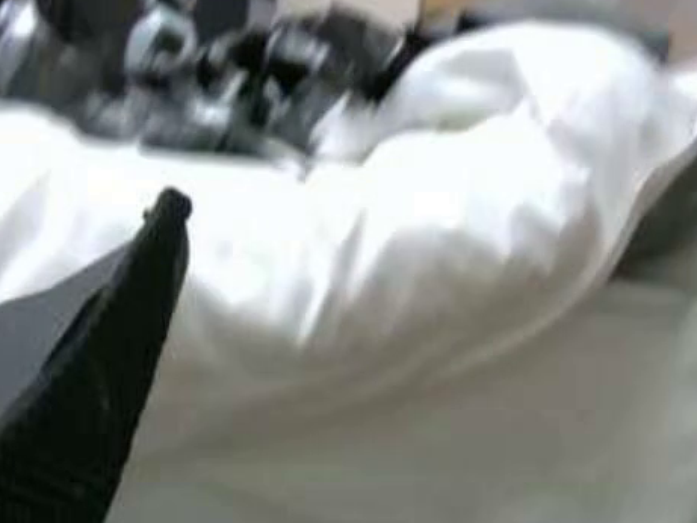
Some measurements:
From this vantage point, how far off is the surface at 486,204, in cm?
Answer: 59.1 cm.
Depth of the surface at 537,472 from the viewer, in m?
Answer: 0.635 m.
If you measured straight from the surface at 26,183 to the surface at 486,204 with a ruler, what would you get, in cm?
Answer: 32.8 cm.
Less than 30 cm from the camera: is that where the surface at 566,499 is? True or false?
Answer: False.
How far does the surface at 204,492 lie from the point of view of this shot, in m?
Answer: 0.537 m.
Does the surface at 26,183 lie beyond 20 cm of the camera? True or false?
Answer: True.
